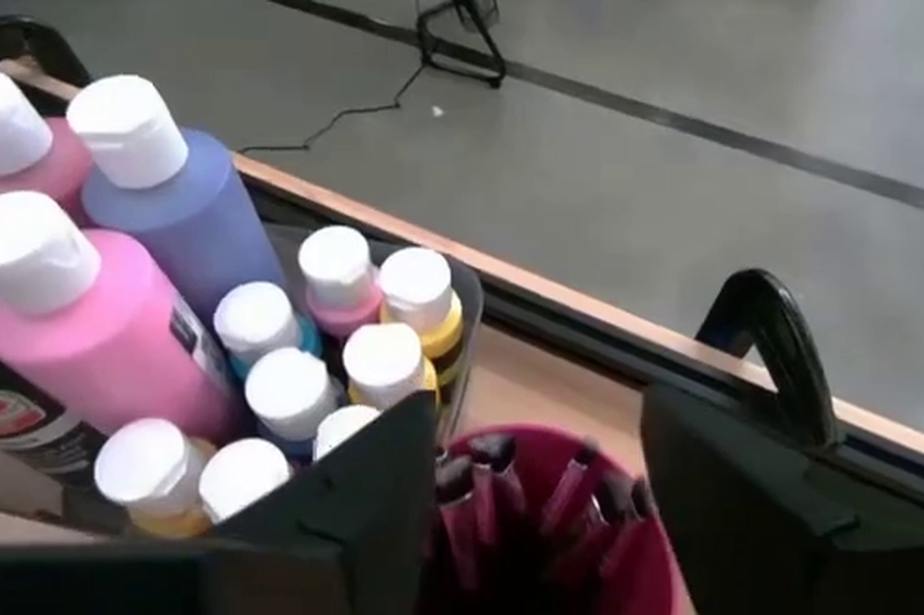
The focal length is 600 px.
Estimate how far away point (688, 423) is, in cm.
8.7
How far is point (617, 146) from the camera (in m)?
1.67
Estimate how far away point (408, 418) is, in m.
0.09
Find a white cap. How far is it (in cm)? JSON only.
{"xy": [118, 112], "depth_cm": 18.2}
